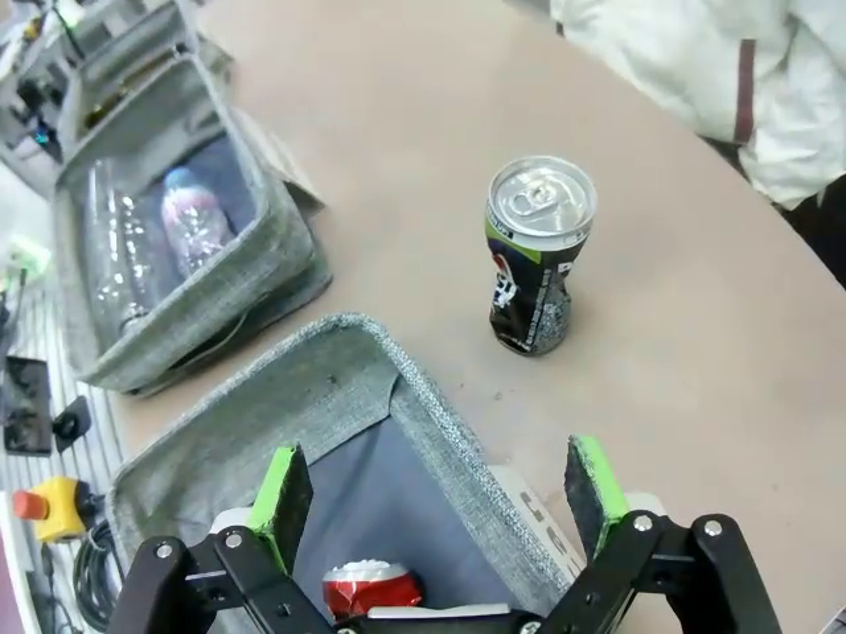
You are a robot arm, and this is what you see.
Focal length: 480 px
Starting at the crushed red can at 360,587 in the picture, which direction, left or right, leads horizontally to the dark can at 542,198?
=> Right
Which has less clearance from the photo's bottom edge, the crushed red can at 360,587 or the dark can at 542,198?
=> The crushed red can
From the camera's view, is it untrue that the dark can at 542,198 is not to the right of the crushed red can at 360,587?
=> Yes
